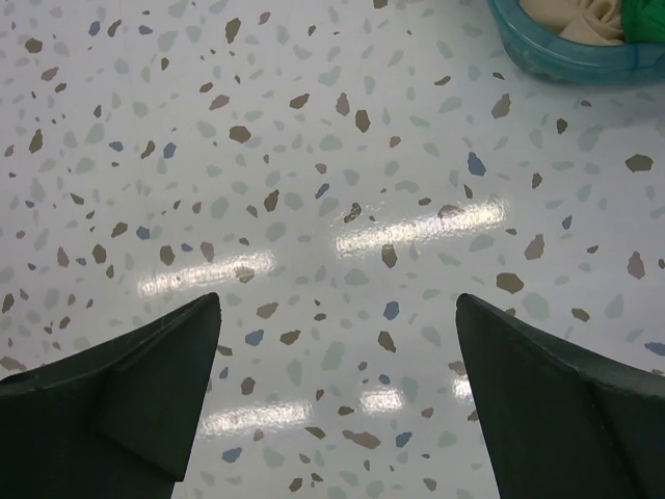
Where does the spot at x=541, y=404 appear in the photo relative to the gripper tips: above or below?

In the photo, the spot at x=541, y=404 is below the gripper tips.

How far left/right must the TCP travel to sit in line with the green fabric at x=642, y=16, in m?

Around 0.192 m to the right.

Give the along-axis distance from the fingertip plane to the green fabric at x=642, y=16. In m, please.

The green fabric at x=642, y=16 is 0.199 m ahead.

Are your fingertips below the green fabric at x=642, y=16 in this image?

Yes.

